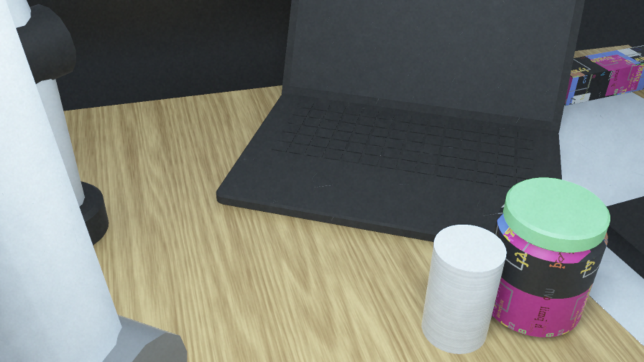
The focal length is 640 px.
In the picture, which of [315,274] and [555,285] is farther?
[315,274]

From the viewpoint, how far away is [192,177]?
0.648 meters

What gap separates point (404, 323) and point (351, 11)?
1.279 feet

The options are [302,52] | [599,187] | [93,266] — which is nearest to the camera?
[93,266]

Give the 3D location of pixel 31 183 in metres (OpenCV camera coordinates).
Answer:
(-0.096, 0.001, 0.213)

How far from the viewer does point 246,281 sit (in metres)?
0.528

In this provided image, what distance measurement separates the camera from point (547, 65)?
2.294 ft

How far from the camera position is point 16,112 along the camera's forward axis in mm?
200

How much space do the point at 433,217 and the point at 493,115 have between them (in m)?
0.199

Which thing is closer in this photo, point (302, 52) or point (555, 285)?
point (555, 285)

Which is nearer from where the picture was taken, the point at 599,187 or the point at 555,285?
the point at 555,285

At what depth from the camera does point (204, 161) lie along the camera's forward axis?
0.672 m

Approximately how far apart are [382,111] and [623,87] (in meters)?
0.316

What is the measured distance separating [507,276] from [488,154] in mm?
226

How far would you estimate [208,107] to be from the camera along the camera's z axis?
0.766 meters

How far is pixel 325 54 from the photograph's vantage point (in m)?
0.752

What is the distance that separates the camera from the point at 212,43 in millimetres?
899

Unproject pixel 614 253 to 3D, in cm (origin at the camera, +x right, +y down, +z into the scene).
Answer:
(25.5, 6.4, 56.3)

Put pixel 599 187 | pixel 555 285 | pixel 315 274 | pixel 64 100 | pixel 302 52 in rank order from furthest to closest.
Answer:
pixel 64 100 → pixel 302 52 → pixel 599 187 → pixel 315 274 → pixel 555 285

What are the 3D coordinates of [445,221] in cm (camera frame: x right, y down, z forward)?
(11.1, 3.6, 57.7)

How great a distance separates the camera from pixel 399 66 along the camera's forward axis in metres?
0.735

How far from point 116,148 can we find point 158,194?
4.00 inches

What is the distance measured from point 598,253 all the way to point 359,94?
374 millimetres
